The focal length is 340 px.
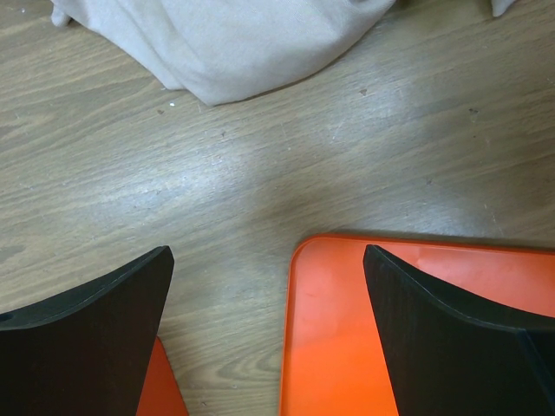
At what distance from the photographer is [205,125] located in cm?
21.8

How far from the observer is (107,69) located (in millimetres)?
218

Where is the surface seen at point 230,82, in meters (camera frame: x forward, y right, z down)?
(0.192, -0.028, -0.072)

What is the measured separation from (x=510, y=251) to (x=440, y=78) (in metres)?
0.115

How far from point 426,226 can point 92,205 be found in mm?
223

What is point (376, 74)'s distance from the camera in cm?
20.4

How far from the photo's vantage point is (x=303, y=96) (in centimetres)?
20.9

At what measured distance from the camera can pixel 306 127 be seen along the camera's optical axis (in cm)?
21.2

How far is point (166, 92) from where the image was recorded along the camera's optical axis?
21.7 cm

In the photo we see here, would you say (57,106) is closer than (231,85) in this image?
No

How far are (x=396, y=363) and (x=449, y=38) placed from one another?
18.4 centimetres

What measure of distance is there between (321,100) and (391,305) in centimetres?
13.8

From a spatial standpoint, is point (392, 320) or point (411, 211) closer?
point (392, 320)

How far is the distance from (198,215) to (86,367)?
0.148 metres

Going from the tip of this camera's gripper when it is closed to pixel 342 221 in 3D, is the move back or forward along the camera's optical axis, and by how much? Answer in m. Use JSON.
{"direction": "forward", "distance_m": 0.070}

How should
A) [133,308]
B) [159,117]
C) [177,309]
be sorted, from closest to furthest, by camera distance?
1. [133,308]
2. [159,117]
3. [177,309]

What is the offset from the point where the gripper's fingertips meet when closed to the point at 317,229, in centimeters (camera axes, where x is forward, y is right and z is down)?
(7.3, 3.1, -0.7)

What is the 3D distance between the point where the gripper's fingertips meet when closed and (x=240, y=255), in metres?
0.083

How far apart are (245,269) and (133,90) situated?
13.8 centimetres

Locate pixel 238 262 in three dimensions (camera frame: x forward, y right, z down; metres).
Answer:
(0.230, -0.028, 0.035)

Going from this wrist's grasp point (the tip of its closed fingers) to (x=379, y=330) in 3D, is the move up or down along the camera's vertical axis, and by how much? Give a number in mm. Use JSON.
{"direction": "down", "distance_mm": 26}

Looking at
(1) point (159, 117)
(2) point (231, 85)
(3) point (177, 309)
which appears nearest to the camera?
(2) point (231, 85)

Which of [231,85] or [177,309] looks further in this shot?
[177,309]

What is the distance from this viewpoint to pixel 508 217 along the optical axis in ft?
0.687

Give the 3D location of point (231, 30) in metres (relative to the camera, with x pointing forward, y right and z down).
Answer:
(0.175, -0.025, -0.093)

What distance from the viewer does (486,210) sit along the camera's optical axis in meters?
0.210

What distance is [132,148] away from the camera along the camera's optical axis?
0.224 meters
